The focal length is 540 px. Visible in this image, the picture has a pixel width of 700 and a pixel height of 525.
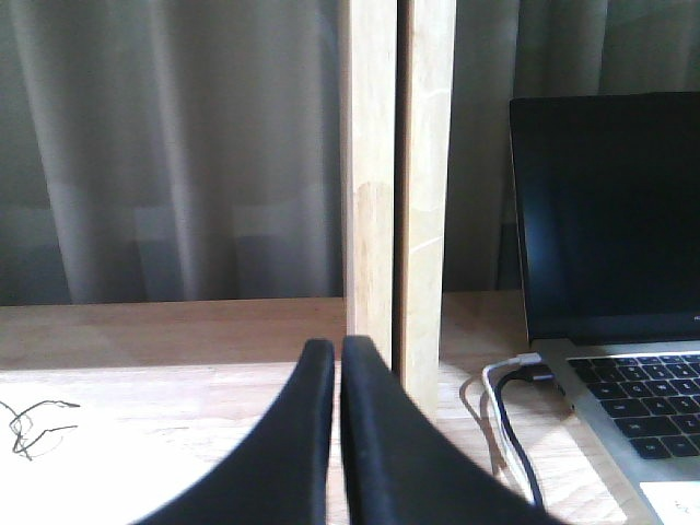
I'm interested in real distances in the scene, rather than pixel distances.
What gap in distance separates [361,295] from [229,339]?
9.97 inches

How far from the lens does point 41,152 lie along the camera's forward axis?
0.577 meters

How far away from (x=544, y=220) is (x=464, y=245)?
148mm

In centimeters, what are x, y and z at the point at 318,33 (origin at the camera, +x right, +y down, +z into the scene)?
(-2.1, -21.6, 56.2)

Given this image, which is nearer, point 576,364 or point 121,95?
point 576,364

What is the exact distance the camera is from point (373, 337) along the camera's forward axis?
27.8cm

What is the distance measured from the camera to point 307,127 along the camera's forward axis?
0.575 m

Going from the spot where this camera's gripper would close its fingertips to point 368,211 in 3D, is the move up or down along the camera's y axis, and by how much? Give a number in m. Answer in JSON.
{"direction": "up", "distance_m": 0.044}

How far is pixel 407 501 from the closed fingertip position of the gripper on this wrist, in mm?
65

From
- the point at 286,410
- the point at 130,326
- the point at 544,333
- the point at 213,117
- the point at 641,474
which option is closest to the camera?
the point at 286,410

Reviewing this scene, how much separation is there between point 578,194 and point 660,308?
0.390 ft

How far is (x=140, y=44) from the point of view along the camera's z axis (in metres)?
0.551

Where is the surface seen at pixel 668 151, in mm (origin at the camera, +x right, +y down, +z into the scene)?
(289, -79, 479)

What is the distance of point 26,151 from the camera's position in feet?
1.888

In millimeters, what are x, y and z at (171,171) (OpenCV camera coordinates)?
(-183, -77, 592)

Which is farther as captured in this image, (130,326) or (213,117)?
(213,117)

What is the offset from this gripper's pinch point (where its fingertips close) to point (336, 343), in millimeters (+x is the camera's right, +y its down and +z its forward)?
(-2, 61, 360)

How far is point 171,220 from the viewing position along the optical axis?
1.968 feet

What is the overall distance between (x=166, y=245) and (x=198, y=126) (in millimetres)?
137

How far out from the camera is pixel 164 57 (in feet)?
1.827

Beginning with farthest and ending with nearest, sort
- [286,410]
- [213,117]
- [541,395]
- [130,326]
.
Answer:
[213,117]
[130,326]
[541,395]
[286,410]

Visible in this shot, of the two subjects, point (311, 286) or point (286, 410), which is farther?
point (311, 286)

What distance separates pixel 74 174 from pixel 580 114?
0.509 meters

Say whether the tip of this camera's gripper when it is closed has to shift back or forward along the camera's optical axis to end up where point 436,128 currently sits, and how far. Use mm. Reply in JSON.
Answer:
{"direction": "forward", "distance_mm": 125}

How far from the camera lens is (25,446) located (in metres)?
0.356

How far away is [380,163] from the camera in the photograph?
0.251 meters

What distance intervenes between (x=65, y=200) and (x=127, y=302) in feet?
0.433
